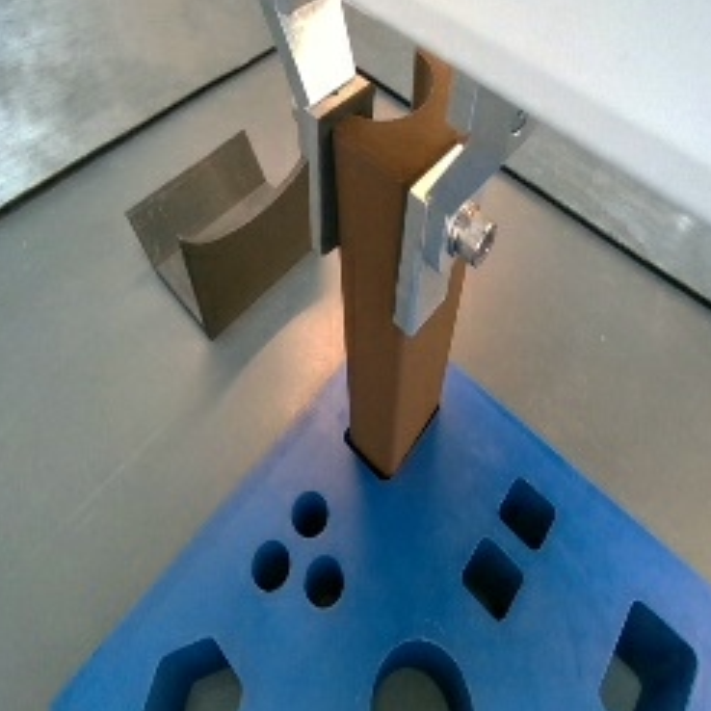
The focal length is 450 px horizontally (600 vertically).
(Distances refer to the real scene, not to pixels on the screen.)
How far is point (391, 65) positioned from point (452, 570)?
436 mm

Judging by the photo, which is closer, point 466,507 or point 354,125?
point 354,125

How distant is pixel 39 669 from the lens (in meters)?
0.240

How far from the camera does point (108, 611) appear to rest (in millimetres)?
254

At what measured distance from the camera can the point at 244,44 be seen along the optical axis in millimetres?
530

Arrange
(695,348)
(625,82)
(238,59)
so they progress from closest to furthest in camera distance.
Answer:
1. (625,82)
2. (695,348)
3. (238,59)

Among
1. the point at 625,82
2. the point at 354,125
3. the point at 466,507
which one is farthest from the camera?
the point at 466,507

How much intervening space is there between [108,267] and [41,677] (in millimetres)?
241

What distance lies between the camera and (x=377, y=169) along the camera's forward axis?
0.128 meters

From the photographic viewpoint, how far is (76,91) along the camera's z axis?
0.429m

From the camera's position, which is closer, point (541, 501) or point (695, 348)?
point (541, 501)

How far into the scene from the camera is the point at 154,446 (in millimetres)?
303

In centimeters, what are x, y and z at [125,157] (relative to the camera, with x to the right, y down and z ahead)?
(-23.6, -15.2, 45.6)

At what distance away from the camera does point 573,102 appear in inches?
2.68

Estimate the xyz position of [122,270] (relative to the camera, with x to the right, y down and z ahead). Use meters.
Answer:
(-0.199, -0.055, 0.381)

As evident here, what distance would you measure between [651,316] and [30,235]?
21.01 inches

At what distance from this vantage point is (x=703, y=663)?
19.9 cm

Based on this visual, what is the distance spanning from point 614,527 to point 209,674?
0.706 ft

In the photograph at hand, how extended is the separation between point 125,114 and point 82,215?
0.103 metres

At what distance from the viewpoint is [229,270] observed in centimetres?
32.7

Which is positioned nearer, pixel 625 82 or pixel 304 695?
pixel 625 82

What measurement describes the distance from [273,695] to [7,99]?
44.7 cm

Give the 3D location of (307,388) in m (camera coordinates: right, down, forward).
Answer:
(-0.034, 0.018, 0.326)
